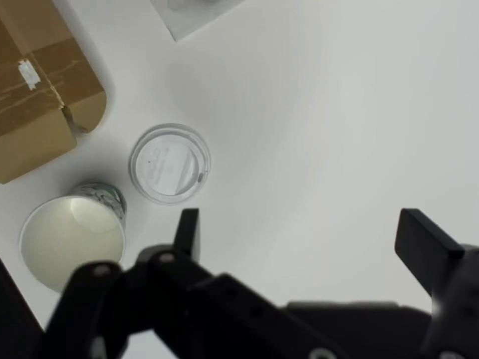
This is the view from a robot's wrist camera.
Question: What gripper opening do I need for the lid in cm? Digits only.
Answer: 8.7

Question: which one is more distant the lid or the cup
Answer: lid

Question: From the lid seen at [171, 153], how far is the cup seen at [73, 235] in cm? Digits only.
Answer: 14.0

